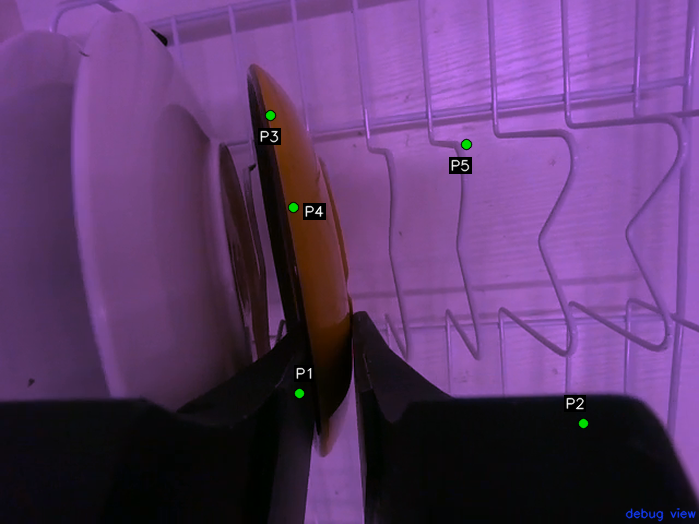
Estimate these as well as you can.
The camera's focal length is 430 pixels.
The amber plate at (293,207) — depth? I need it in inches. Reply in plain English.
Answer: Looks like 4.4 inches.
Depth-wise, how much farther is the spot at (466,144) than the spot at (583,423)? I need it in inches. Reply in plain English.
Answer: Approximately 7.5 inches.
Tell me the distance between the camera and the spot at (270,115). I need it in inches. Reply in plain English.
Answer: Close to 4.7 inches.
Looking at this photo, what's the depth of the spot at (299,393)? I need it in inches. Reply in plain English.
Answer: Looks like 3.7 inches.
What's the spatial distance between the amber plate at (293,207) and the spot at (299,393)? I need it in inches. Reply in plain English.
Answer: Around 1.8 inches.
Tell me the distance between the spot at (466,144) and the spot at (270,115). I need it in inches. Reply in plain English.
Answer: 5.3 inches or so.
